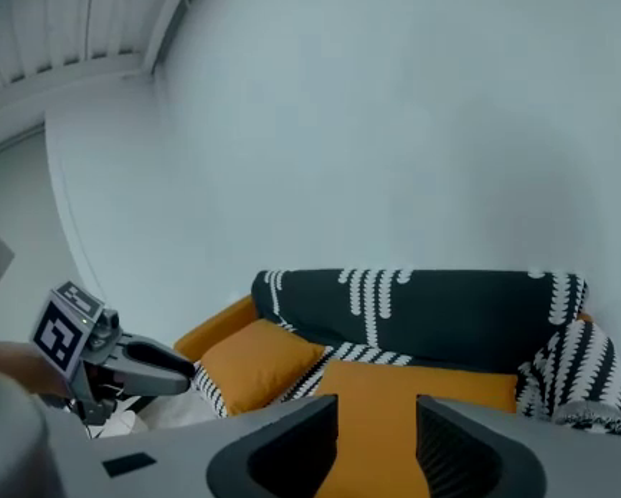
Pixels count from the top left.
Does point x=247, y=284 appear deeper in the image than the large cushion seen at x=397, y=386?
Yes.
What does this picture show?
A gripper's dark jaws are in front of a sofa with cushions and a patterned throw, with another gripper device at the left.
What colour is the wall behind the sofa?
Pale grey-white
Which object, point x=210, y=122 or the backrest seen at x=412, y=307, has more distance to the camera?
Point x=210, y=122.
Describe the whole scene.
A sofa draped with a patterned throw stands against a plain, pale wall, with cushions resting on it. At the left, another gripper device carries a cube with black-and-white square markers, and part of an arm or hand is visible beside it. The dark jaws of the camera's own gripper reach up from the bottom edge.
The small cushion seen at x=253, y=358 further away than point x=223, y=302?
No.
